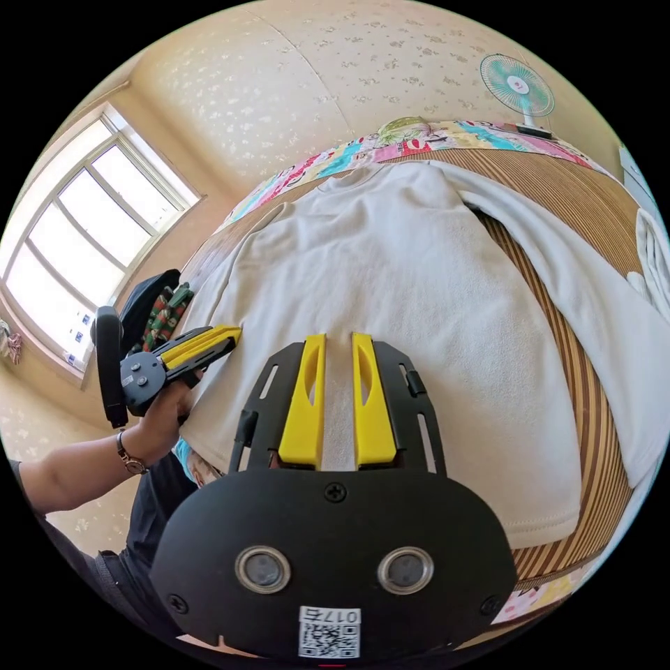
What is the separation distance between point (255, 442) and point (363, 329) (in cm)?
13.2

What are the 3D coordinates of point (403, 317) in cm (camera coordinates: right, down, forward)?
(5.7, -2.1, 16.1)

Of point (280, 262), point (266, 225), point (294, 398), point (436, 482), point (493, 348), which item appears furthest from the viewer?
point (266, 225)

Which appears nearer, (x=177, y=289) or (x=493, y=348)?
(x=493, y=348)

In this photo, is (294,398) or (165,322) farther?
(165,322)

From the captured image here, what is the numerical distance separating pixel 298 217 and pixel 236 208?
124.1 centimetres

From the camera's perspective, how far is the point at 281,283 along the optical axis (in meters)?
0.270

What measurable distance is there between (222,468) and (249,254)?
0.363 m

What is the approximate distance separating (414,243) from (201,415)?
0.332 metres

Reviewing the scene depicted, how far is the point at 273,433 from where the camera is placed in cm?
6.5

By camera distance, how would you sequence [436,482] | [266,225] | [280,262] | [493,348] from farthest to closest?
[266,225] → [280,262] → [493,348] → [436,482]

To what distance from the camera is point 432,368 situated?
13.0 cm

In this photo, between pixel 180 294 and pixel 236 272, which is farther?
pixel 180 294

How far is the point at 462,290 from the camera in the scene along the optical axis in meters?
0.137

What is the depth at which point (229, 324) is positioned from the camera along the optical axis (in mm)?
285

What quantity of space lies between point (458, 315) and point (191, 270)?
1.076m

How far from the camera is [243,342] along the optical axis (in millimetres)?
246

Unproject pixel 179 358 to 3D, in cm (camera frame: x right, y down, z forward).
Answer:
(-20.4, 2.1, 20.7)

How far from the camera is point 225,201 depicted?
54.50 inches

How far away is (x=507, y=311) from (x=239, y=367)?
0.910 feet

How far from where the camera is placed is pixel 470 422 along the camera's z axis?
0.335 feet

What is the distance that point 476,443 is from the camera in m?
0.094

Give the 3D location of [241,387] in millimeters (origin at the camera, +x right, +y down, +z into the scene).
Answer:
(-110, 53, 206)
